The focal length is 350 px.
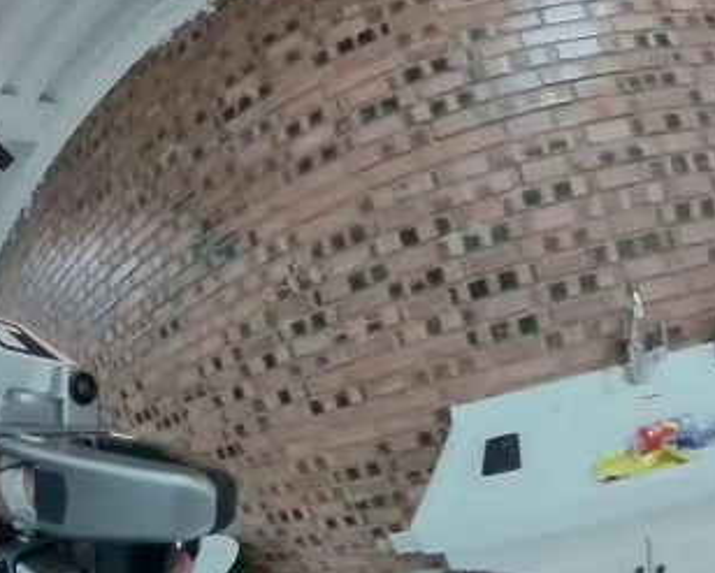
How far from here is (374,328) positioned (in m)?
0.987

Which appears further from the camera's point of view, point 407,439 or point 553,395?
point 407,439

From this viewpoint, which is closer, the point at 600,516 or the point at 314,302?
the point at 600,516

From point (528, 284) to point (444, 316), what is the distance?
233 mm

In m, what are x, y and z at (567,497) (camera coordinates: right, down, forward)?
(0.270, 0.273, 0.348)

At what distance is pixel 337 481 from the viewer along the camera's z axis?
1.057 m

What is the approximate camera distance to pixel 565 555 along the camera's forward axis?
37.3 centimetres

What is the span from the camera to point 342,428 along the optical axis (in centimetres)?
103.8

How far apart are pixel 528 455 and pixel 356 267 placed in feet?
2.165

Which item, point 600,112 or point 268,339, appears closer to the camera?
point 600,112

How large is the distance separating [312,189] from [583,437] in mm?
968

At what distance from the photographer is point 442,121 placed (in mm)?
913

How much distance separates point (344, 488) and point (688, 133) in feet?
4.780

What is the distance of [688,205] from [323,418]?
3.926ft

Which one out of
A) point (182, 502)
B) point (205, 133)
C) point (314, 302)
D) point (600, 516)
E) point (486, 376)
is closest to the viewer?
point (182, 502)

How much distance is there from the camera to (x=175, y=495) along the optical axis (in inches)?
4.34

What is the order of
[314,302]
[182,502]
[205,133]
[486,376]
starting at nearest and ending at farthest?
[182,502] → [486,376] → [314,302] → [205,133]

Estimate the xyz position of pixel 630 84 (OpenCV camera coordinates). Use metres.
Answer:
(0.633, -0.579, 0.725)

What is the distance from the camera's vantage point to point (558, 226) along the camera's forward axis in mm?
798

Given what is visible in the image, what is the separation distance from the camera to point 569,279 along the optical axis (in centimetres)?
78.4

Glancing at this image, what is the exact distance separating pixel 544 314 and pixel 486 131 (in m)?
0.494

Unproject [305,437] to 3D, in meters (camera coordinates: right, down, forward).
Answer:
(-0.187, 0.470, 1.091)

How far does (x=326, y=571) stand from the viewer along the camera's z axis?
3.637 feet
